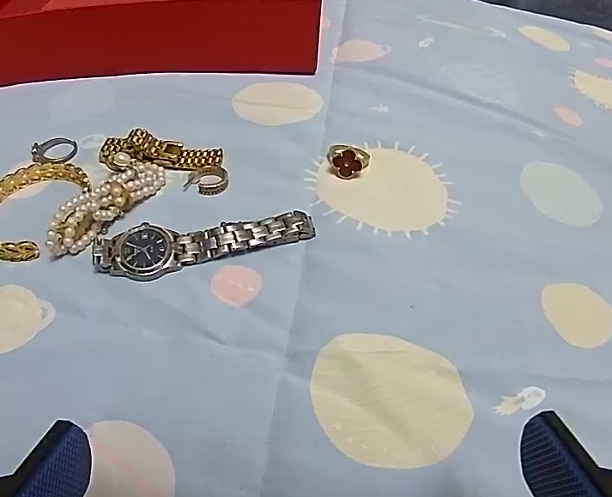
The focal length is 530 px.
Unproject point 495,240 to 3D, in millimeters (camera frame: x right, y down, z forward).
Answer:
(83, -4, 221)

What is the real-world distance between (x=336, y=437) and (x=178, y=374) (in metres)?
0.056

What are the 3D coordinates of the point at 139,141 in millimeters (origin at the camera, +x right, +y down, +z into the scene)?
(-78, -51, 238)

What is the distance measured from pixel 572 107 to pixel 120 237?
0.288 metres

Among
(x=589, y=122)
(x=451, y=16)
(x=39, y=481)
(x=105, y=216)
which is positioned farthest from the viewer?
(x=451, y=16)

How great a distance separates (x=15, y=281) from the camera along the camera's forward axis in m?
0.191

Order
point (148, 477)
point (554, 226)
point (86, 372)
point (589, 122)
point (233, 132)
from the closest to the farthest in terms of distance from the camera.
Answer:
point (148, 477)
point (86, 372)
point (554, 226)
point (233, 132)
point (589, 122)

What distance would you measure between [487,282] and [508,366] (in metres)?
0.039

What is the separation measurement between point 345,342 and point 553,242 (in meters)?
0.113

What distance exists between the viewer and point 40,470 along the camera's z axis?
85 millimetres

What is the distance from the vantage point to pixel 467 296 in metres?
0.198

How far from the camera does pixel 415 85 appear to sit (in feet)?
1.011

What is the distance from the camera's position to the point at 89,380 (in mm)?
164

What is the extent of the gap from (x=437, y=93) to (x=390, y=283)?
0.510 feet

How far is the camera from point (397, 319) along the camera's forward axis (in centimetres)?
18.9

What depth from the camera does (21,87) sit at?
298 millimetres

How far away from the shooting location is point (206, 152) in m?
0.250

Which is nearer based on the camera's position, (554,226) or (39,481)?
(39,481)

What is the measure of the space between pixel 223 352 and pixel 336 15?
11.92 inches

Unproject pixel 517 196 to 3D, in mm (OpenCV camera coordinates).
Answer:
(103, -26, 243)

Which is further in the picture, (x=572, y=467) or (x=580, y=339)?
(x=580, y=339)

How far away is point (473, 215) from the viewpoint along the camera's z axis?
0.231 metres

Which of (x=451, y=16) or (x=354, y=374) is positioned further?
(x=451, y=16)
